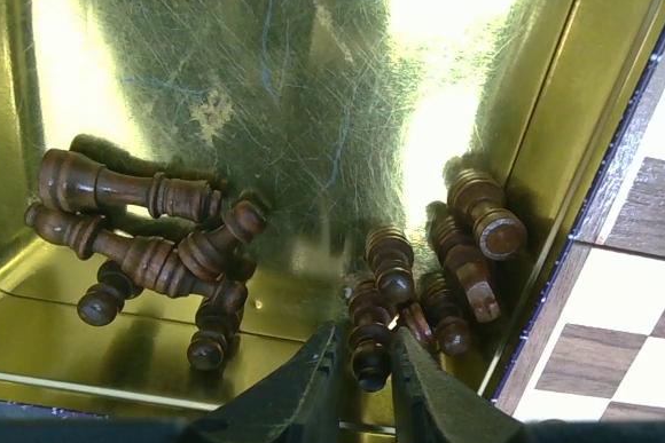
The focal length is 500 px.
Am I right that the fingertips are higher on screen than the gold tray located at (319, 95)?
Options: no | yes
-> no
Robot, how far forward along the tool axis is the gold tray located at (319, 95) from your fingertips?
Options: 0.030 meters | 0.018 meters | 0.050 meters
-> 0.050 meters
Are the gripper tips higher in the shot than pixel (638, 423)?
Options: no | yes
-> yes
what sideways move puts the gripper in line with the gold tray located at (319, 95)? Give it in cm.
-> 1.3 centimeters to the left
